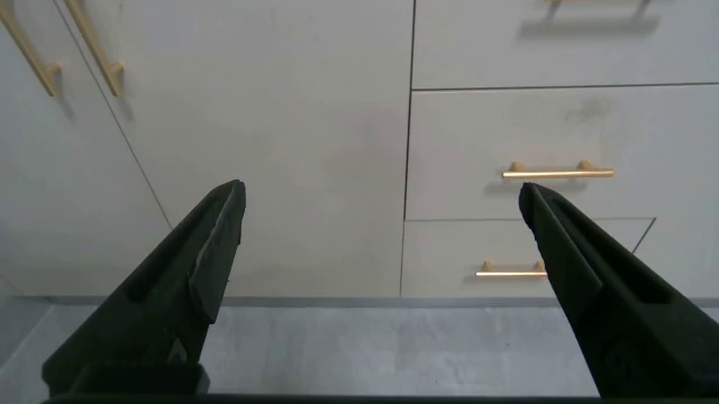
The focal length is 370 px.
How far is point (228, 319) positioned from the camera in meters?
0.814

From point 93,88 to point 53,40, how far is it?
0.199 feet

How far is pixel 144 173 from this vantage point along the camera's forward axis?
0.552 metres

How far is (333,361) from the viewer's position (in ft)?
2.407

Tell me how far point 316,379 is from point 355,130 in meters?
0.502

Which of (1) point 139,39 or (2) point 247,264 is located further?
(2) point 247,264

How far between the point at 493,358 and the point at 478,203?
355 mm

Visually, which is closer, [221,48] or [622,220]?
[221,48]

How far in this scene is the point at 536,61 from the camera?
1.387ft

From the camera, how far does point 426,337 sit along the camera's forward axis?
752 millimetres

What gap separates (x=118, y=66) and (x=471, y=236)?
54.2cm

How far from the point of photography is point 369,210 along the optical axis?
0.569 meters

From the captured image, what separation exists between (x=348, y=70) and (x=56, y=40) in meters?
0.342

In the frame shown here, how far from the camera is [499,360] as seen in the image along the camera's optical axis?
71.8 cm

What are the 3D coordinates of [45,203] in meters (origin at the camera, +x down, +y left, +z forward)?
(0.001, 0.520, 0.608)

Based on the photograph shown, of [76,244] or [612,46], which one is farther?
[76,244]

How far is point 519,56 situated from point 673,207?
14.83 inches

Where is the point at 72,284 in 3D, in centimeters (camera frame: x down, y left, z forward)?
(17.2, 60.4, 77.2)

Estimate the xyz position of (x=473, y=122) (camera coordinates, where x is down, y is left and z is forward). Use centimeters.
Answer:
(-10.2, -14.4, 47.1)

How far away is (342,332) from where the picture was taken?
30.33 inches

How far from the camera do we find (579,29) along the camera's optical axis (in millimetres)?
401
